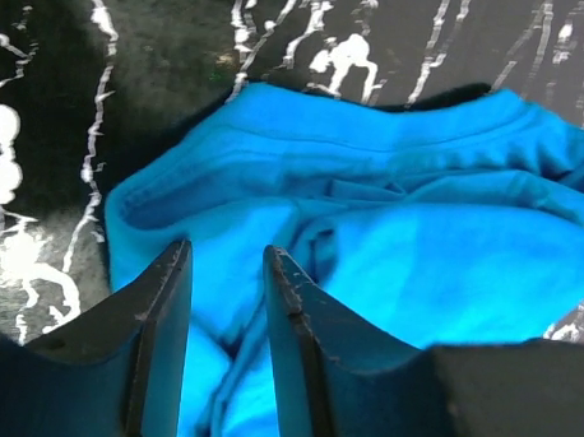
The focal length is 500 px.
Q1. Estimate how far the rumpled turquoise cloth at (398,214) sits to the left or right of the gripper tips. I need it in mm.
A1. 63 mm to the right

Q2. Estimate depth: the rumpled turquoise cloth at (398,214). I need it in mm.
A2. Roughly 186 mm

